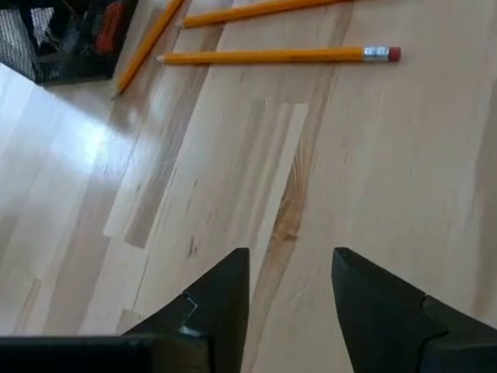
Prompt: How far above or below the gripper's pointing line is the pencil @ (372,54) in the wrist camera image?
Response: 0.07 meters up relative to the gripper axis.

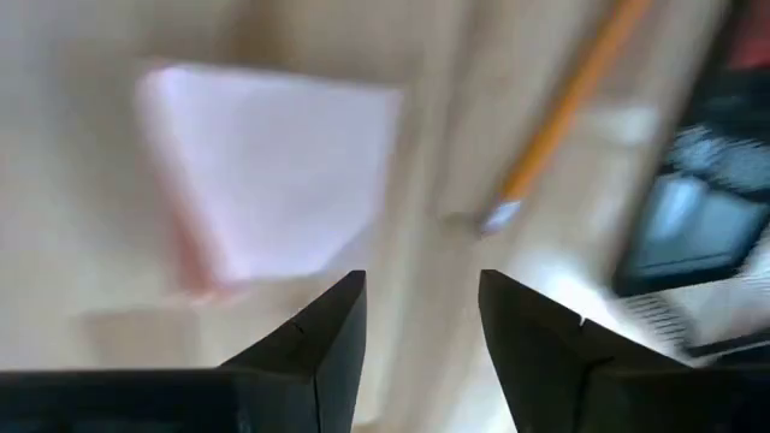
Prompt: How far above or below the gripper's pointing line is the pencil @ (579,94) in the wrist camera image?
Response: 0.05 meters up relative to the gripper axis.

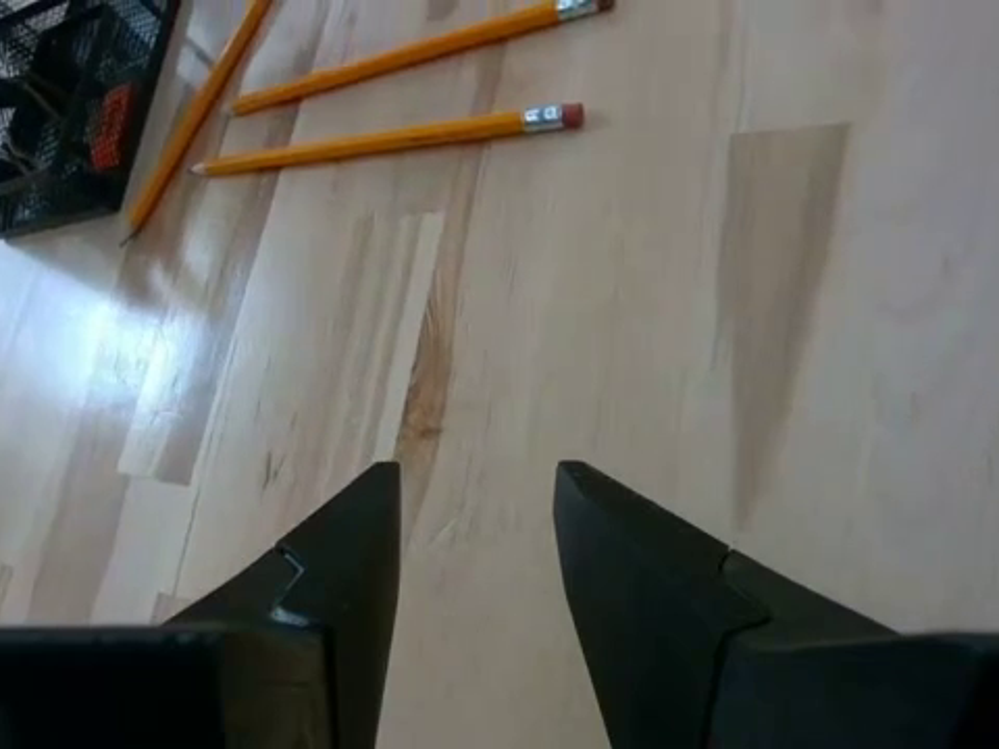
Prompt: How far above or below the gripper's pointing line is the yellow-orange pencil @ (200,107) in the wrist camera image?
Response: 0.07 meters up relative to the gripper axis.

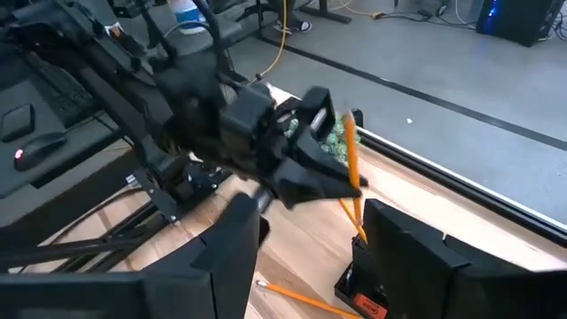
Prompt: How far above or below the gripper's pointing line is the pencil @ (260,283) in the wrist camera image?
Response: 0.31 meters down relative to the gripper axis.

